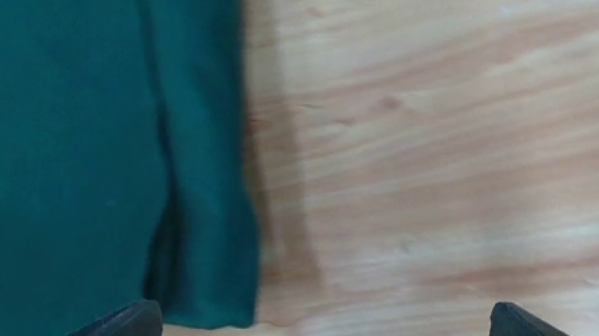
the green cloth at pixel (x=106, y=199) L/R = left
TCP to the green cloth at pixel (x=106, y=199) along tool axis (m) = 0.15
